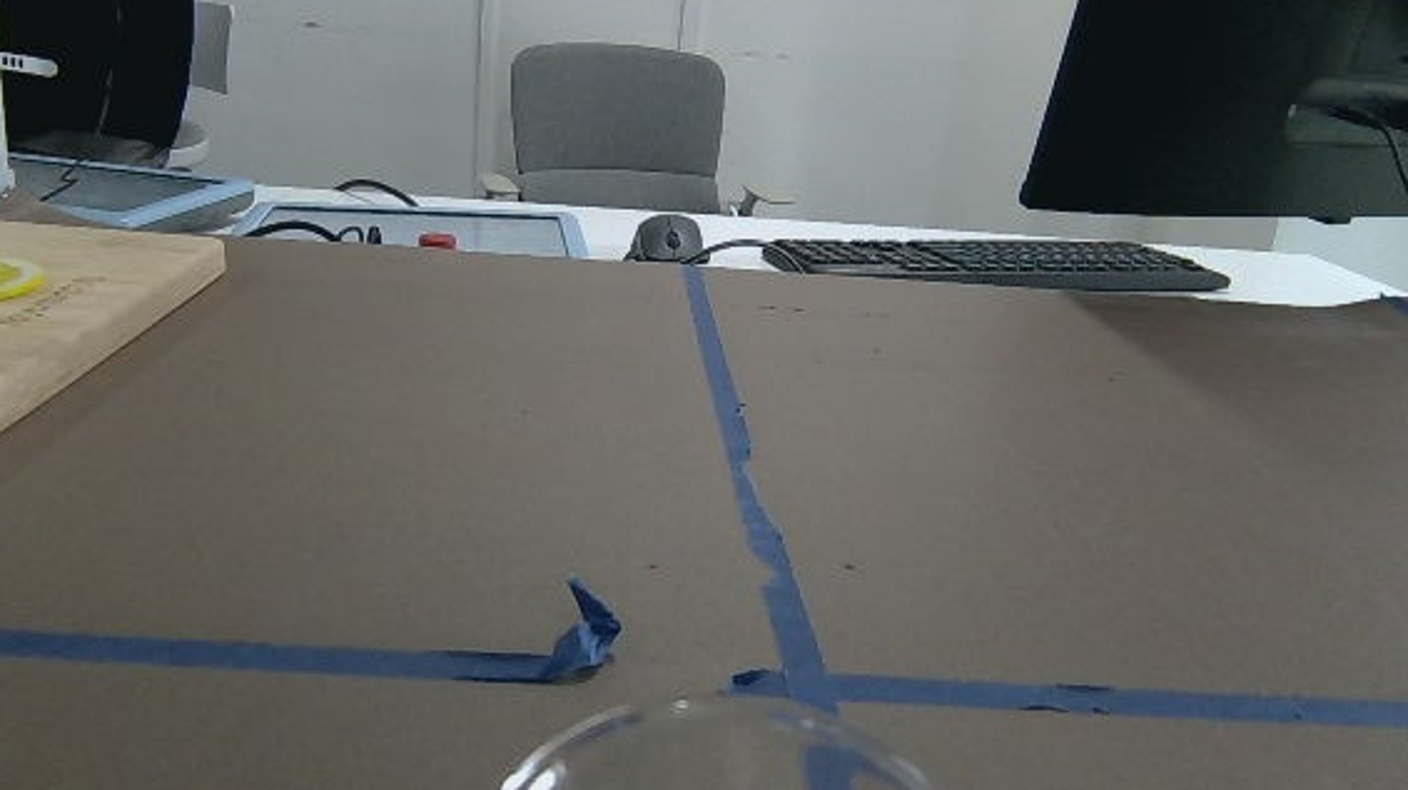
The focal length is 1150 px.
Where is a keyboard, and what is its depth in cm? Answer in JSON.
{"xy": [985, 262], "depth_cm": 109.1}
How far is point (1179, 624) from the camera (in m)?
0.304
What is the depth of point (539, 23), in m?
2.422
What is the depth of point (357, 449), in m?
0.372
